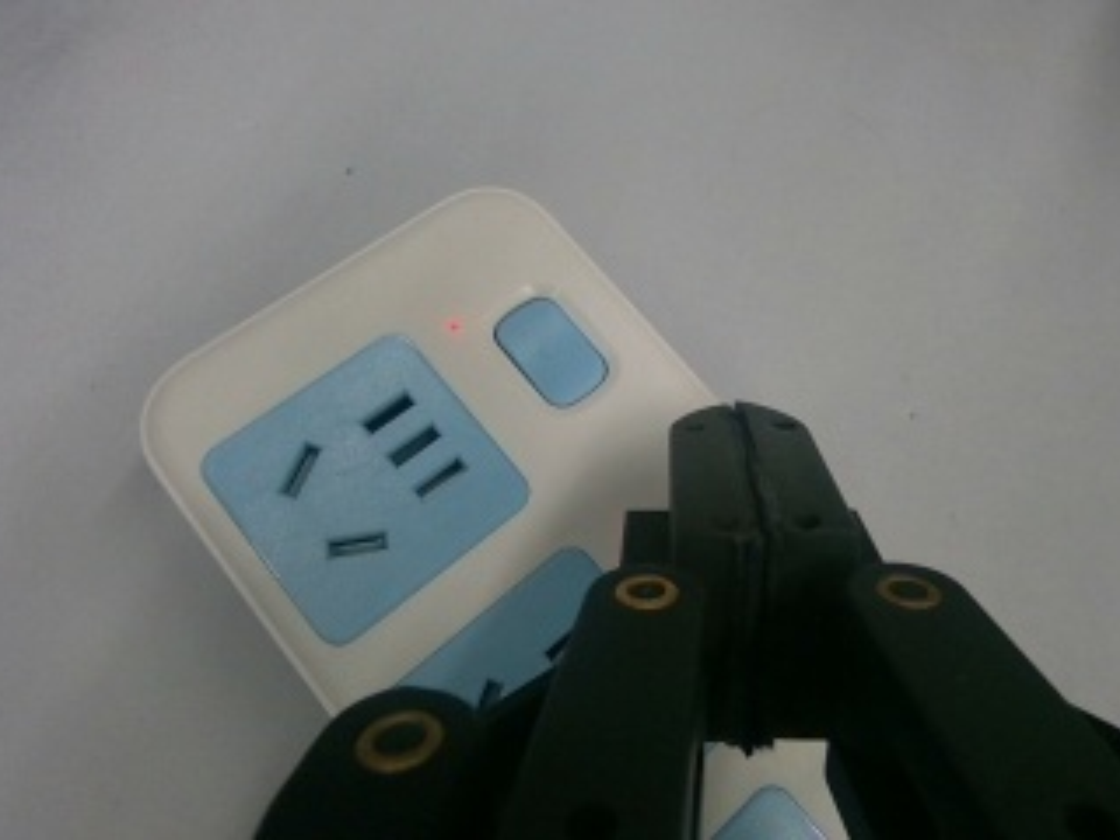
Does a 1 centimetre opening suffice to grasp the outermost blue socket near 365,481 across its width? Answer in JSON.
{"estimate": false}
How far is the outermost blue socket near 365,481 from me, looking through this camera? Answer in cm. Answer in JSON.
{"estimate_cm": 10.8}
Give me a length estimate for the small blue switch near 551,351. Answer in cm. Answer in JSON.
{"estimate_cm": 1.7}
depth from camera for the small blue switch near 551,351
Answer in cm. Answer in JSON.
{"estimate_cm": 11.9}
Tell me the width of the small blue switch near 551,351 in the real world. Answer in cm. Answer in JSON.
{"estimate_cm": 1.1}
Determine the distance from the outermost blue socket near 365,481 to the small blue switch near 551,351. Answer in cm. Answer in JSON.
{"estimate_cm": 3.3}
